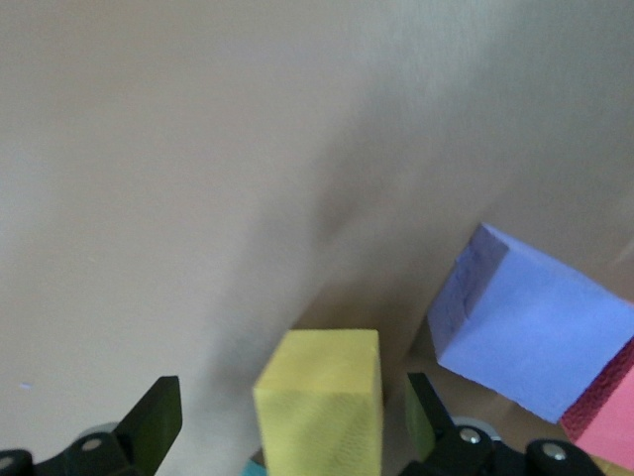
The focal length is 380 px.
Query: Is the pixel column number of the purple cube seen at [535, 327] higher than that of the image's centre column?
Result: Yes.
Query: Which way do you tap the yellow cube seen at [322, 407], right or left in this view, to open the gap between it and the purple cube seen at [535, 327]?
Result: Left.
